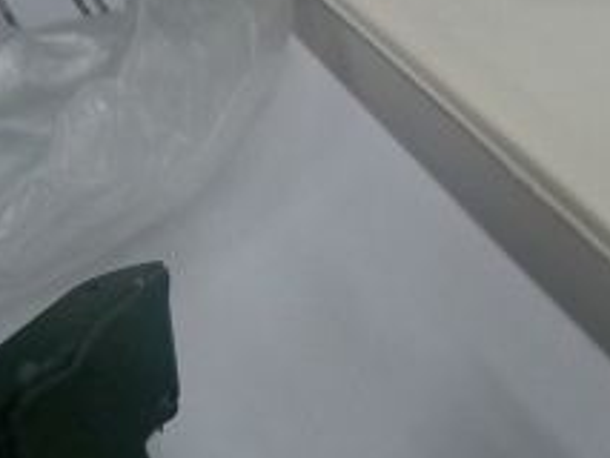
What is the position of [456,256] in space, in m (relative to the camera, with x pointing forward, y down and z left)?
(0.168, 0.008, -0.042)

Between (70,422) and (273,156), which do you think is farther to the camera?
(273,156)

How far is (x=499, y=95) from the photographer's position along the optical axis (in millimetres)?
204

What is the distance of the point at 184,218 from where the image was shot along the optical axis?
19.0 centimetres

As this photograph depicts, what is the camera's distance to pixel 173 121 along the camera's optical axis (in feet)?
0.567

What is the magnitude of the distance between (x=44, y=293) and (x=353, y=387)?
0.088 metres

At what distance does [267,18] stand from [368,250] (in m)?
0.080

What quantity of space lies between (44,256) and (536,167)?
0.418 ft

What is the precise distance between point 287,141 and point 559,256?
9.3 cm

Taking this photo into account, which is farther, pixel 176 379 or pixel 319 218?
pixel 319 218

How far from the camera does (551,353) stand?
0.147 meters

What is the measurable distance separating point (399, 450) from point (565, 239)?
7.3cm

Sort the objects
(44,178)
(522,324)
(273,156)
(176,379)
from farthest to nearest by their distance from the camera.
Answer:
(273,156) → (44,178) → (522,324) → (176,379)

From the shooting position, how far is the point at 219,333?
0.541 ft

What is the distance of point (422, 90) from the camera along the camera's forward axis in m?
0.180

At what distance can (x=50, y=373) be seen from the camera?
6.8 cm

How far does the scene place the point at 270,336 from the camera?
0.162 meters

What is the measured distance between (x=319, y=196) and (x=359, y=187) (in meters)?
0.012

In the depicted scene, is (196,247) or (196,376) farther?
(196,247)

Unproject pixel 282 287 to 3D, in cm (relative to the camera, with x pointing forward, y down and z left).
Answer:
(17.1, 1.6, 0.5)

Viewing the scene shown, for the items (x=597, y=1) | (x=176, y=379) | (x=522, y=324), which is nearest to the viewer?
(x=176, y=379)

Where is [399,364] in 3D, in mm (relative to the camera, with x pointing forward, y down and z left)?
(151, 34, -24)

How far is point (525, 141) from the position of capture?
190 mm
